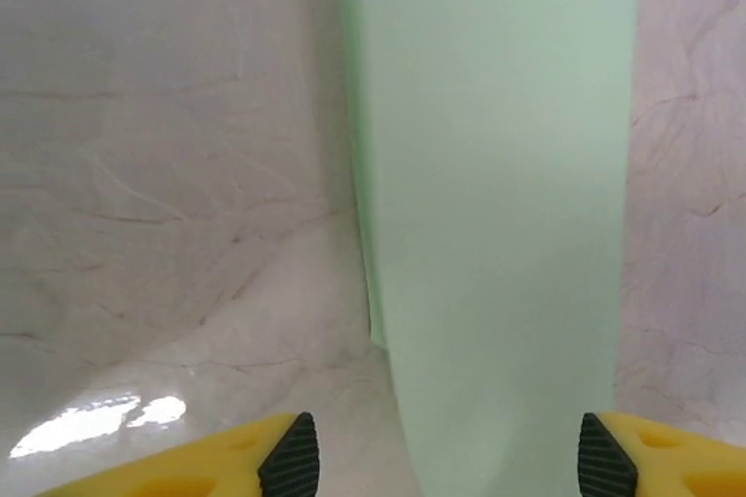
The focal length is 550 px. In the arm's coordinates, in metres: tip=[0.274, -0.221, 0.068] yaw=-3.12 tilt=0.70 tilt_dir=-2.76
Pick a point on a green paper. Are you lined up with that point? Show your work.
Green paper: pixel (489, 42)
Spot straight below the gripper: (313, 343)
Gap right in the picture ≈ 0.052 m
Gap up in the picture ≈ 0.071 m
Picture right, in the arm's axes = (cos(yaw), sin(yaw)) = (cos(-3.12), sin(-3.12)) = (-1.000, -0.022)
Picture up, in the arm's axes = (-sin(yaw), cos(yaw)) = (0.022, -1.000)
Move = gap right × picture right + gap up × picture up = 0.052 × (-1.000, -0.022) + 0.071 × (0.022, -1.000) = (-0.050, -0.072) m
Target = tip + move = (0.274, -0.221) + (-0.050, -0.072) = (0.224, -0.293) m
Distance to move = √((-0.050)² + (-0.072)²) = 0.088 m
Lined up (within 0.02 m)? 0.088 ≥ 0.02, so no
